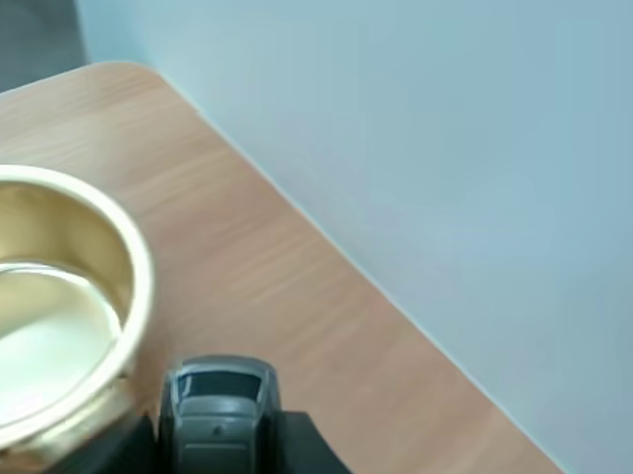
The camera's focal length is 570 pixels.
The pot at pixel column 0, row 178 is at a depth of 30 cm.
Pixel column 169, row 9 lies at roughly 44 cm from the camera.
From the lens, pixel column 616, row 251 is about 25 cm away.
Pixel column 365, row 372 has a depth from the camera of 35 cm.
